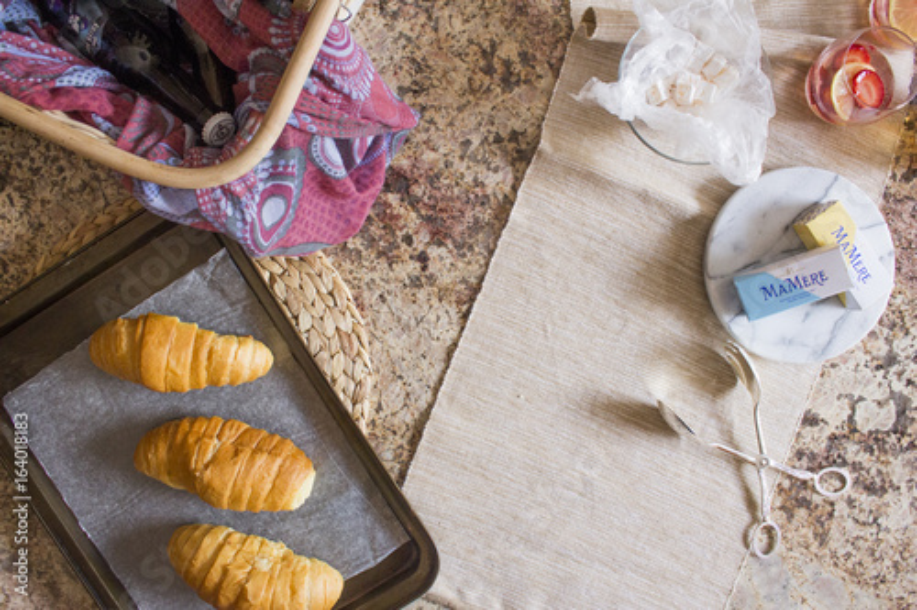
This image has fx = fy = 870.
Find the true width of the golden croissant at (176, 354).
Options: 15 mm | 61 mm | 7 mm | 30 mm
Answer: 61 mm
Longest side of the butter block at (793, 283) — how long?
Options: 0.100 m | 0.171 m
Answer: 0.100 m
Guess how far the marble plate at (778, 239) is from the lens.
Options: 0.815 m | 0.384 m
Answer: 0.815 m
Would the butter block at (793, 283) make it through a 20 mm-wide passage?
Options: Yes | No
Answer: No
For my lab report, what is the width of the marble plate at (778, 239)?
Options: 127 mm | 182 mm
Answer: 182 mm
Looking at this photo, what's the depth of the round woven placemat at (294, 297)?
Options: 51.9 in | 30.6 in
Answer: 30.6 in
